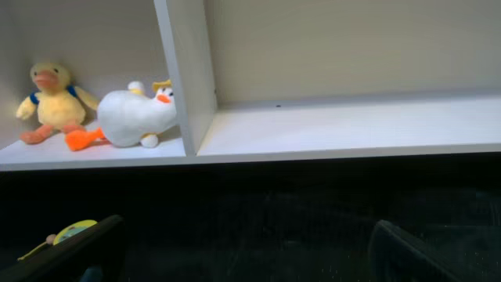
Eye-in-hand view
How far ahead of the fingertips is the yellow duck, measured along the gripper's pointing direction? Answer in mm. Only counting the approach direction, the yellow duck is forward of the fingertip plane by 303 millimetres.
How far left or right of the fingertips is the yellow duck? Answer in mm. Compared with the fingertips, the yellow duck sits off to the side by 306 millimetres left.
